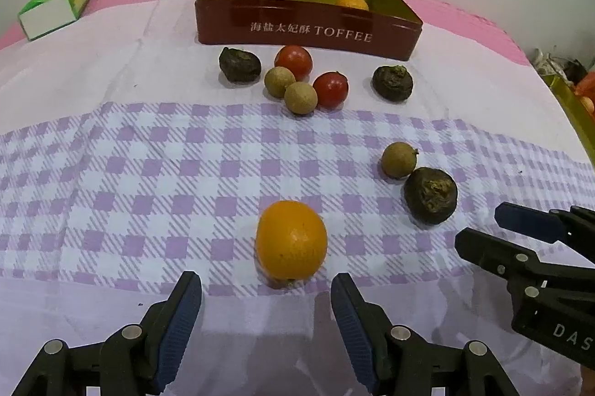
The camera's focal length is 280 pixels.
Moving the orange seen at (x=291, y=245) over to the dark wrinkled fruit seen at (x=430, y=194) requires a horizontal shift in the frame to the right.
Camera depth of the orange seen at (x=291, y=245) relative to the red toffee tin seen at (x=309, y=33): closer.
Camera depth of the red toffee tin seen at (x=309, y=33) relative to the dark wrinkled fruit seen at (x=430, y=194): farther.
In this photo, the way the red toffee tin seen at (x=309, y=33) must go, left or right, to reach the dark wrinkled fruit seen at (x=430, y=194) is right.
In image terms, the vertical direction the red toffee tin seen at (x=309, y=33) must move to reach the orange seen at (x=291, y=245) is down.
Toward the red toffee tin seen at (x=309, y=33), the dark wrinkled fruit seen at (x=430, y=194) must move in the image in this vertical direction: up.
